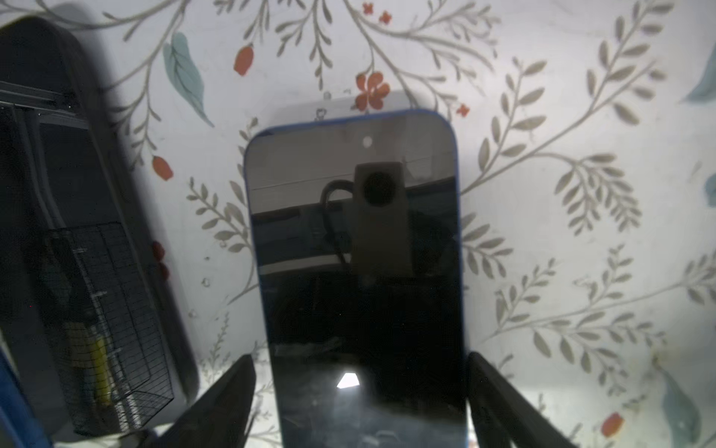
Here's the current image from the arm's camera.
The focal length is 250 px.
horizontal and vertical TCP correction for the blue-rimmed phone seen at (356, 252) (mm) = 0 left / 42 up
